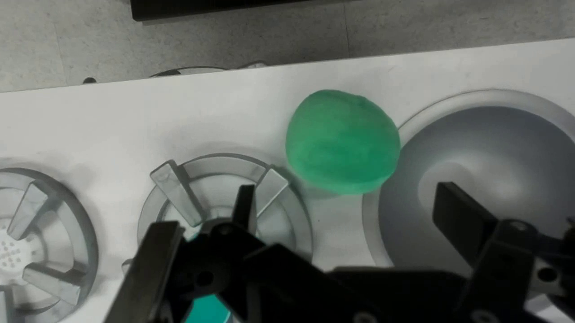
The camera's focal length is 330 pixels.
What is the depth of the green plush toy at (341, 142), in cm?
22.3
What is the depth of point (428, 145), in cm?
24.8
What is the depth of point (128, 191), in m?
0.28
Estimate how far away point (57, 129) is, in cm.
28.2
